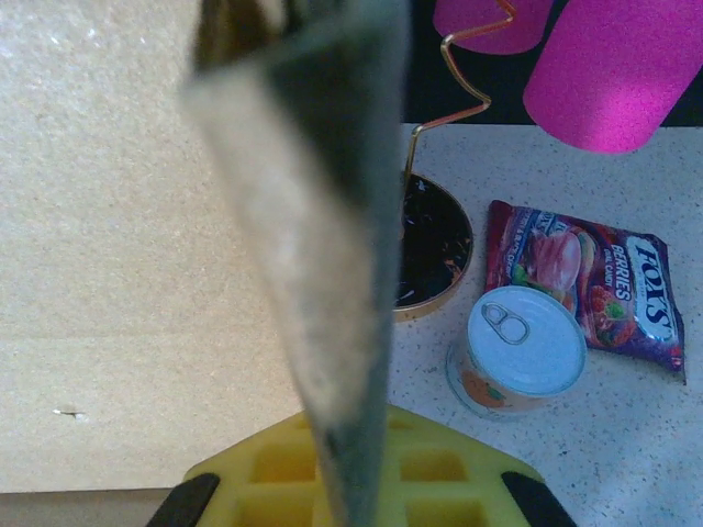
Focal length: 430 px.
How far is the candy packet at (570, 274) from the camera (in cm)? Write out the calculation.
Real size ~ 15.2 cm
Edges: (487, 248), (677, 309)
Apparent size = sqrt((677 - 487)**2 + (309 - 248)**2) = 200 px
Distance from the camera = focal length * real size / apparent size = 430 * 15.2 / 200 = 32.7 cm
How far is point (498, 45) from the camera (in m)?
0.30
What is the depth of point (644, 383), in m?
0.32
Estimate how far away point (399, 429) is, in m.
0.08
